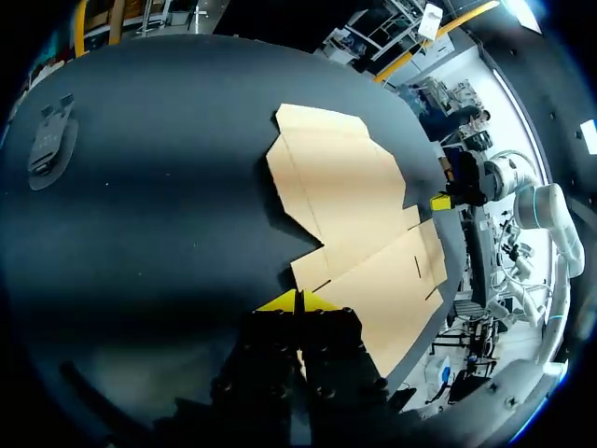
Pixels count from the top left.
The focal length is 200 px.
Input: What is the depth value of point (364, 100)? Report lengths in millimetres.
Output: Approximately 368 millimetres.
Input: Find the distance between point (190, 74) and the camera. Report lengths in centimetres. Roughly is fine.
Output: Roughly 17 centimetres.
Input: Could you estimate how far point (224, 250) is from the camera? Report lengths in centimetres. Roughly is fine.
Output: About 15 centimetres from the camera.
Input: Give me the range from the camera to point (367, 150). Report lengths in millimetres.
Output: Around 295 millimetres.
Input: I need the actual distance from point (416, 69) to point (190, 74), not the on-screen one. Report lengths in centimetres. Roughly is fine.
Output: Looks like 457 centimetres.
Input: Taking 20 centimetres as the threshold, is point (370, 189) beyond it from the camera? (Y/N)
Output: Y
